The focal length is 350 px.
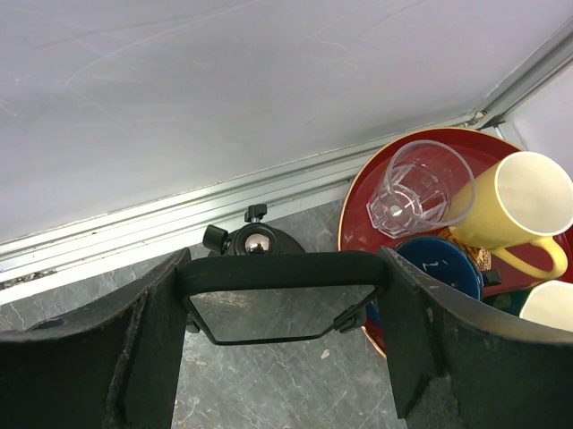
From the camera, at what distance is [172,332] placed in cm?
12.1

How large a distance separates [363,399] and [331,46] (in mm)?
323

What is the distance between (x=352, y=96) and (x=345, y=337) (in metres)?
0.244

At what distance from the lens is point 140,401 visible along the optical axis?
96 mm

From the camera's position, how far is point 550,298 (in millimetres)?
274

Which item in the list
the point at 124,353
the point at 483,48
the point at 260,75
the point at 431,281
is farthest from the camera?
the point at 483,48

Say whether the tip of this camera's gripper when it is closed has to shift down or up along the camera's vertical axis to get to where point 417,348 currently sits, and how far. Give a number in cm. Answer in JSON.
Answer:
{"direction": "down", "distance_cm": 2.2}

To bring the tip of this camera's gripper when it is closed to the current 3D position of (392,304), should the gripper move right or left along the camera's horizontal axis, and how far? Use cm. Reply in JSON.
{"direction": "right", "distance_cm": 3.9}

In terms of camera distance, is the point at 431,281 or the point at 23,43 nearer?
the point at 431,281

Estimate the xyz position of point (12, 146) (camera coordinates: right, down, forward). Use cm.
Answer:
(-19.8, -5.0, 24.7)

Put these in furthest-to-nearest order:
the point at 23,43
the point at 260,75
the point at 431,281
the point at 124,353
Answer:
the point at 260,75
the point at 23,43
the point at 431,281
the point at 124,353

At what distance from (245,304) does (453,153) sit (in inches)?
11.13

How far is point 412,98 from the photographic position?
0.396m

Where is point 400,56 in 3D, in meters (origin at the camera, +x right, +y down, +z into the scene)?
(0.097, -0.141, 0.309)

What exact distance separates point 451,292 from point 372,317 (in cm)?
26.1

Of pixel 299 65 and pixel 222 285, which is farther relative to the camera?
pixel 299 65

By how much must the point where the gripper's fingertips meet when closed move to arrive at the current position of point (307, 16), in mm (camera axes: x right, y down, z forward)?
(12, -149, 79)

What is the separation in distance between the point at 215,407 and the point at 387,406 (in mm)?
168

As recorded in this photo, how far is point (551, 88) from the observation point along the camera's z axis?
0.419 m

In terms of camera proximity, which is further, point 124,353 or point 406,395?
point 406,395

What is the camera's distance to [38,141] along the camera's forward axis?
25.2cm

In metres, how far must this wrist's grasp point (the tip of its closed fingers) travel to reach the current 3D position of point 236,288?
0.039

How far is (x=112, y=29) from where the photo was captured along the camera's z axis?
18.9cm

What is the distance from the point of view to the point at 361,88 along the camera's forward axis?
0.338 m

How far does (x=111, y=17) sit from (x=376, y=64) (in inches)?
8.41

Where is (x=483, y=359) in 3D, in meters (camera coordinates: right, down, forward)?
(0.038, 0.029, 0.070)

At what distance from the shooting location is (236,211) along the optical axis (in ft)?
1.287
